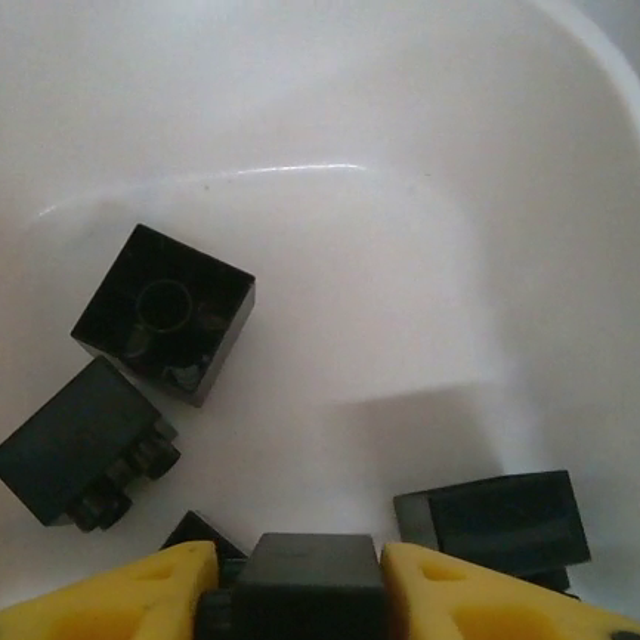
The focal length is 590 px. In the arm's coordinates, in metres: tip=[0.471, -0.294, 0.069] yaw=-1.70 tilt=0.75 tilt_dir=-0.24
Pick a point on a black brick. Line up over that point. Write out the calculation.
Black brick: pixel (305, 606)
Where the gripper would land: (295, 571)
Error right in the image: about -0.001 m
Error up in the image: about -0.003 m
Image right, in the arm's axes = (cos(yaw), sin(yaw)) = (cos(-1.70), sin(-1.70)) = (-0.129, -0.992)
Image up, in the arm's axes = (-sin(yaw), cos(yaw)) = (0.992, -0.129)
Move = error right * image right + error up * image up = -0.001 * (-0.129, -0.992) + (-0.003) * (0.992, -0.129) = (-0.003, 0.001) m
Target = tip + move = (0.471, -0.294) + (-0.003, 0.001) = (0.468, -0.293) m
Length of the move = sqrt((-0.003)^2 + 0.001^2) = 0.003 m
Lined up before the move (within 0.02 m)? 0.003 < 0.02, so yes
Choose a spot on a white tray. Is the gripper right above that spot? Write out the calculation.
White tray: pixel (260, 89)
Where the gripper would land: (295, 571)
Error right in the image: about -0.005 m
Error up in the image: about 0.110 m
Image right, in the arm's axes = (cos(yaw), sin(yaw)) = (cos(-1.70), sin(-1.70)) = (-0.129, -0.992)
Image up, in the arm's axes = (-sin(yaw), cos(yaw)) = (0.992, -0.129)
Move = error right * image right + error up * image up = -0.005 * (-0.129, -0.992) + 0.110 * (0.992, -0.129) = (0.110, -0.009) m
Target = tip + move = (0.471, -0.294) + (0.110, -0.009) = (0.581, -0.303) m
Length of the move = sqrt(0.110^2 + (-0.009)^2) = 0.110 m
Lined up (within 0.02 m)? 0.110 >= 0.02, so no
